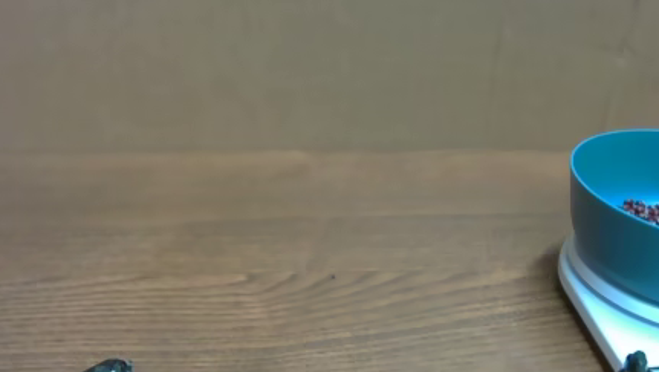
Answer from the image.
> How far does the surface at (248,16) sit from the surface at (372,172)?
About 216 mm
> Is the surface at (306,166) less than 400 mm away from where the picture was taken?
No
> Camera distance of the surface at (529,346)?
About 315 mm
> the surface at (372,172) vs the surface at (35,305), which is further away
The surface at (372,172)
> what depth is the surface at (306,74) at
About 587 mm
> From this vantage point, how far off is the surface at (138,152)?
About 640 mm
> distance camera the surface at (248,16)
About 561 mm
